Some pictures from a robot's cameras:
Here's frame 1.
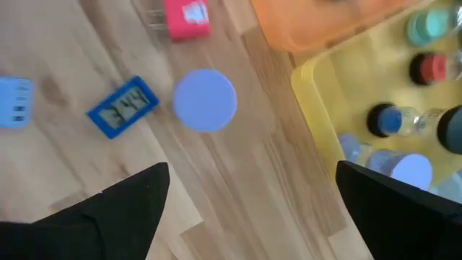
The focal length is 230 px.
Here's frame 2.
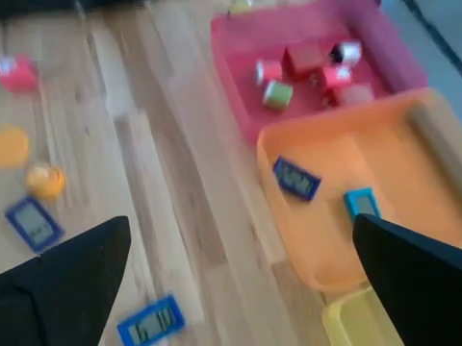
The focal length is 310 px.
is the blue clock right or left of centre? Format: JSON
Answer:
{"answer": "left"}
